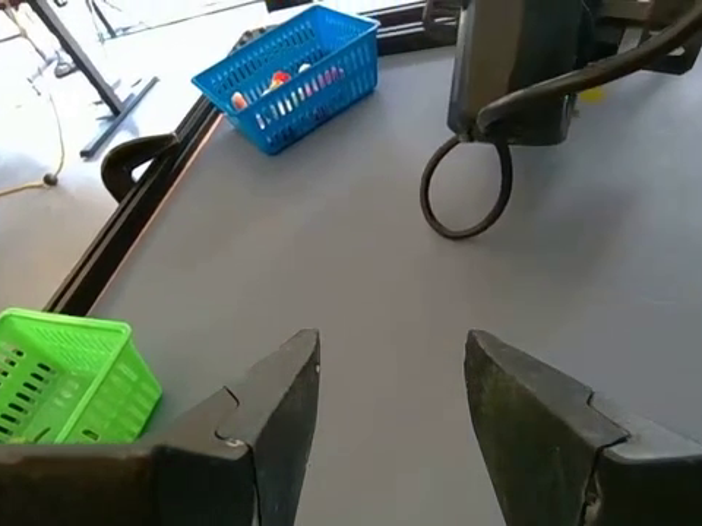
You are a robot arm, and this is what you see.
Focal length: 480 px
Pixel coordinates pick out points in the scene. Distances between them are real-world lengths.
The direct distance between the point at (x=56, y=159) and the point at (x=438, y=319) works out to 310.7 cm.
The direct distance between the point at (x=642, y=428) and the point at (x=94, y=212) works out to 251.8 cm.
The direct distance between the point at (x=123, y=174) and the point at (x=347, y=34) works out to 25.2 cm.
